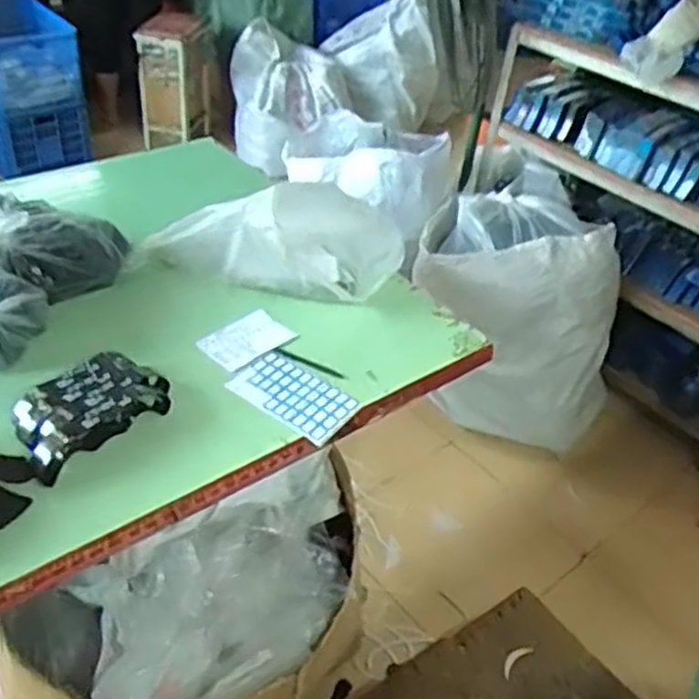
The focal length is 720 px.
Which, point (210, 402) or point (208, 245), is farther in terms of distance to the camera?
point (208, 245)

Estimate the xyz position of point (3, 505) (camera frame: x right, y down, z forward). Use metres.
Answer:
(-0.435, 0.197, 0.908)

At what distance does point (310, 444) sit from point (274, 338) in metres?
0.24

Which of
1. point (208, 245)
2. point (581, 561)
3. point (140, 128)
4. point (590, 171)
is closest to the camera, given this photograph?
point (208, 245)

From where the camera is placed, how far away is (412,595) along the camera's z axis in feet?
5.84

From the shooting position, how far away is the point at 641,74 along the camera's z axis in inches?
71.73

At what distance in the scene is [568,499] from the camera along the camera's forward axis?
2023 millimetres

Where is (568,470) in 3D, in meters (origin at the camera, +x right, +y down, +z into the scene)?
(0.633, 0.349, 2.089)

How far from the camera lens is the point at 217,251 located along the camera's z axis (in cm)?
136.6

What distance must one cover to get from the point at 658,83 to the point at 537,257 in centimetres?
52.0

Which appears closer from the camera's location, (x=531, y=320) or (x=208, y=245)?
(x=208, y=245)

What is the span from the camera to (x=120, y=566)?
0.99 meters

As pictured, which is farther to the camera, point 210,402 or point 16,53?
point 16,53

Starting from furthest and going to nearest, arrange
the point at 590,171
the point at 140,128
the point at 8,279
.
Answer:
the point at 140,128
the point at 590,171
the point at 8,279

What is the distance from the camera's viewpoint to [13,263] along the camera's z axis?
3.756 feet

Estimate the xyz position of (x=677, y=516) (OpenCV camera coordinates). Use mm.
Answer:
(918, 466, 2027)

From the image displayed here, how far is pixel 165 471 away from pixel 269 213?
0.52 meters

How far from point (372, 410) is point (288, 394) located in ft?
0.47

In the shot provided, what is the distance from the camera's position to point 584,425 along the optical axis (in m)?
2.29

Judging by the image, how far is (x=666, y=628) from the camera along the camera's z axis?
1.77 m

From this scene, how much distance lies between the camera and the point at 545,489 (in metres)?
2.04

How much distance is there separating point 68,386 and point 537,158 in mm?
1756

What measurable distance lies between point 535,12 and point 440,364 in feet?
4.45
